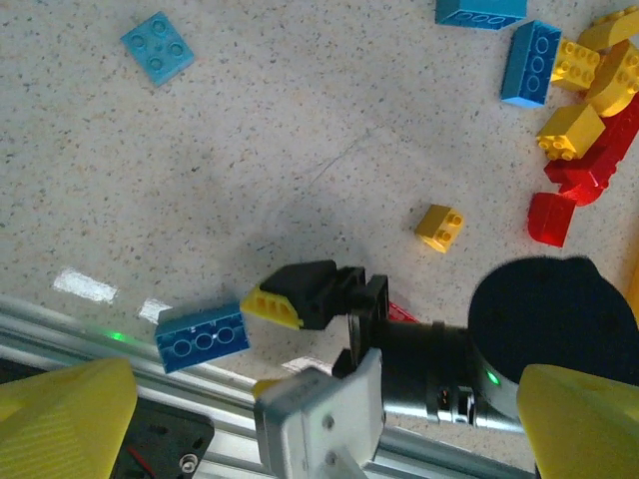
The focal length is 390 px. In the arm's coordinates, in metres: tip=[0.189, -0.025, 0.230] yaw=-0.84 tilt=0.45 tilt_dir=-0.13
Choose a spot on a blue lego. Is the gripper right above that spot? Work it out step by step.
Blue lego: at (535, 39)
Where the gripper would land: (227, 232)
Offset right in the image ≈ 0.258 m
Offset up in the image ≈ 0.156 m
Image right, in the arm's axes = (cos(yaw), sin(yaw)) = (cos(-0.84), sin(-0.84)) = (0.667, -0.745)
Image up, in the arm's axes = (-sin(yaw), cos(yaw)) = (0.745, 0.667)
Move = offset right × image right + offset up × image up = 0.258 × (0.667, -0.745) + 0.156 × (0.745, 0.667) = (0.288, -0.088) m
Goal = tip + move = (0.189, -0.025) + (0.288, -0.088) = (0.477, -0.113) m
Distance to move = √(0.288² + (-0.088)²) = 0.301 m
Lined up (within 0.02 m)? 0.301 ≥ 0.02, so no
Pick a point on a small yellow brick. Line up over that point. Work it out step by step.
Small yellow brick: at (437, 230)
Where the gripper would land: (227, 232)
Offset right in the image ≈ 0.167 m
Offset up in the image ≈ -0.002 m
Image right, in the arm's axes = (cos(yaw), sin(yaw)) = (cos(-0.84), sin(-0.84)) = (0.667, -0.745)
Image up, in the arm's axes = (-sin(yaw), cos(yaw)) = (0.745, 0.667)
Move = offset right × image right + offset up × image up = 0.167 × (0.667, -0.745) + (-0.002) × (0.745, 0.667) = (0.110, -0.126) m
Goal = tip + move = (0.189, -0.025) + (0.110, -0.126) = (0.299, -0.151) m
Distance to move = √(0.110² + (-0.126)²) = 0.167 m
Lined up before moving (within 0.02 m)? 0.167 ≥ 0.02, so no
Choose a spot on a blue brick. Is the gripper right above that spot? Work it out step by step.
Blue brick: at (154, 42)
Where the gripper would land: (227, 232)
Offset right in the image ≈ -0.043 m
Offset up in the image ≈ 0.127 m
Image right, in the arm's axes = (cos(yaw), sin(yaw)) = (cos(-0.84), sin(-0.84)) = (0.667, -0.745)
Image up, in the arm's axes = (-sin(yaw), cos(yaw)) = (0.745, 0.667)
Move = offset right × image right + offset up × image up = -0.043 × (0.667, -0.745) + 0.127 × (0.745, 0.667) = (0.066, 0.117) m
Goal = tip + move = (0.189, -0.025) + (0.066, 0.117) = (0.255, 0.092) m
Distance to move = √(0.066² + 0.117²) = 0.134 m
Lined up (within 0.02 m)? 0.134 ≥ 0.02, so no
